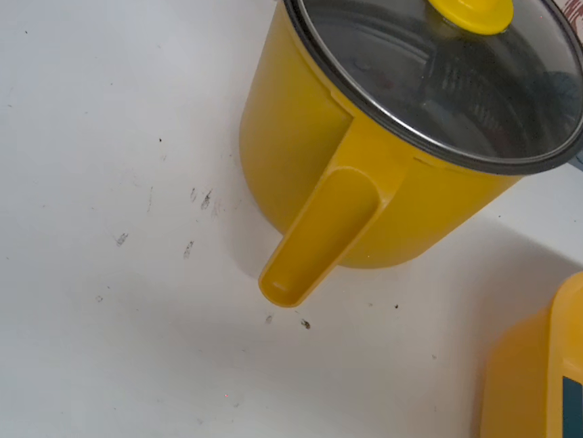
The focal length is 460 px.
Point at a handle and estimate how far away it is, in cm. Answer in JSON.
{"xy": [366, 169], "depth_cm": 18.2}
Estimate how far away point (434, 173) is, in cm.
19.8
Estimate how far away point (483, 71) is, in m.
0.205
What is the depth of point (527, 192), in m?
0.376
